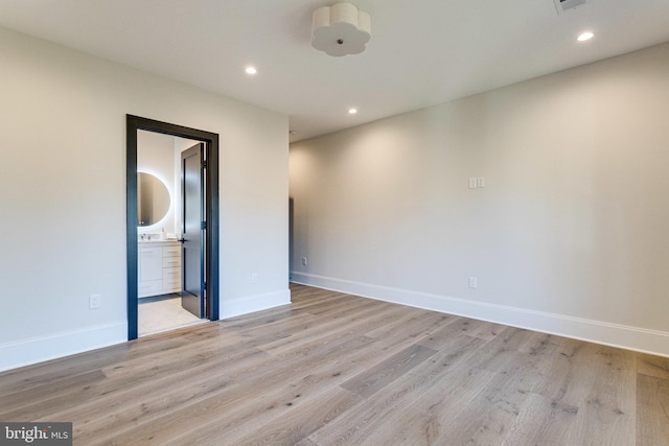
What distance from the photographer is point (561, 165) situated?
3080 millimetres

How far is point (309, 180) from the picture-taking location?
5.55 m

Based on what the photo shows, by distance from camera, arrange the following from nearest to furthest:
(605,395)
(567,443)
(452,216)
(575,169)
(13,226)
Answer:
(567,443) → (605,395) → (13,226) → (575,169) → (452,216)

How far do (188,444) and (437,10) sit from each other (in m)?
3.10

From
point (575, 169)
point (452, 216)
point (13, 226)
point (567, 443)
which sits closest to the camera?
point (567, 443)

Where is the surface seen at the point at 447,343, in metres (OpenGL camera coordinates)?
(1.08, -1.14, -2.90)

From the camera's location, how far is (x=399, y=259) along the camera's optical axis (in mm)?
4352

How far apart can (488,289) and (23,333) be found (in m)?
4.43

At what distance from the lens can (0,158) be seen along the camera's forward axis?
2344 millimetres

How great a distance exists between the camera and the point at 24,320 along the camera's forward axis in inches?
95.9

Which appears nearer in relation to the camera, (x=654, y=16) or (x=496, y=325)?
(x=654, y=16)

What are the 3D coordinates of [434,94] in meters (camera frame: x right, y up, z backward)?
(1.20, 1.54, -3.65)

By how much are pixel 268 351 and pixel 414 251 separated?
93.4 inches

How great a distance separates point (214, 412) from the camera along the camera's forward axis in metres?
1.85

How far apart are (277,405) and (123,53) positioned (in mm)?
3167

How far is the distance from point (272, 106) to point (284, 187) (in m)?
1.08

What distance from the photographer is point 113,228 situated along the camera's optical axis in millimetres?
2863

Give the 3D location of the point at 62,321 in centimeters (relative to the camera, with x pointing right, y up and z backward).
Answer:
(-232, -84, -260)

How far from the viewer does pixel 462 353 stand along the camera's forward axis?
2674 millimetres

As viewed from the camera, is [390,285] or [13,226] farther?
[390,285]

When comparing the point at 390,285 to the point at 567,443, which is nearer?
the point at 567,443

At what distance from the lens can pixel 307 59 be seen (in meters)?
2.82

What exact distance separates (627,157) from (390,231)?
260cm
